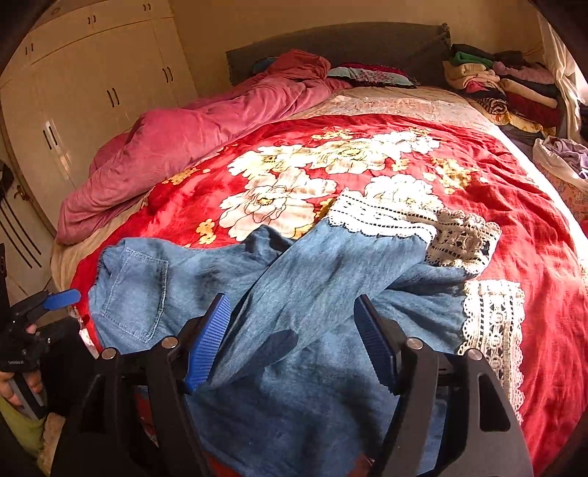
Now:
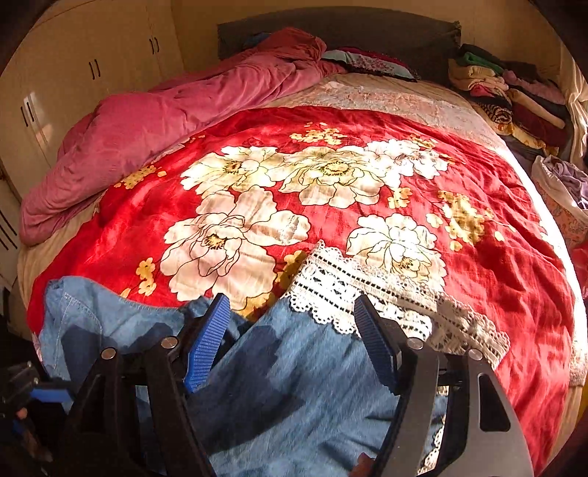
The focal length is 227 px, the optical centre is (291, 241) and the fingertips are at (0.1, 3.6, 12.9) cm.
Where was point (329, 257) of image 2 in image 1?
[352, 196]
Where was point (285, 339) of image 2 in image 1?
[328, 240]
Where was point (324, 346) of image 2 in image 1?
[358, 242]
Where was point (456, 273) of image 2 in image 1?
[452, 206]
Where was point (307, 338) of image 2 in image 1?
[344, 239]
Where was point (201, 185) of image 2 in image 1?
[246, 171]
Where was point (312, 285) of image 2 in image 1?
[343, 209]
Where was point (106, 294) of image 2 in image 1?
[170, 244]
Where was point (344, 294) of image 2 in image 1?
[366, 215]
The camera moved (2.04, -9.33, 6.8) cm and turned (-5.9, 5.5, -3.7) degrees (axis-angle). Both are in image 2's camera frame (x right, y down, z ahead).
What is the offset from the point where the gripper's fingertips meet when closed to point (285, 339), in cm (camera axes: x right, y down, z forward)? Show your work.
In image 1: (328, 240)
Lens distortion: small
Without the rotation = (328, 240) rotated by (5.9, -5.5, 3.7) degrees = (307, 218)
Disparity in y = 218 - 339 = -121 px
Pixels from centre = 218 - 241 = -23 px
Depth = (focal length × move down - pixels from centre × move ahead) / disparity = (227 × (-9.33) - (-23) × 6.8) / (-121) = (-2117.91 - (-156.4)) / (-121) = -1961.51 / (-121) = 16.2 cm
Right of the camera ≈ -0.5 cm
Down from the camera ≈ 7.5 cm
Offset = (right, down, depth) - fingertips = (-0.5, 7.5, 16.2) - (0.1, 3.6, 12.9) = (-0.6, 3.9, 3.3) cm
Between the fingers? no
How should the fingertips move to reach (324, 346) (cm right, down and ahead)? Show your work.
In image 1: (358, 242)
Lens distortion: too large to triangulate
Depth by eye ≈ 15.1 cm
Right of the camera ≈ 2.4 cm
Down from the camera ≈ 7.7 cm
Offset = (right, down, depth) - fingertips = (2.4, 7.7, 15.1) - (0.1, 3.6, 12.9) = (2.3, 4.1, 2.2) cm
Between the fingers? no
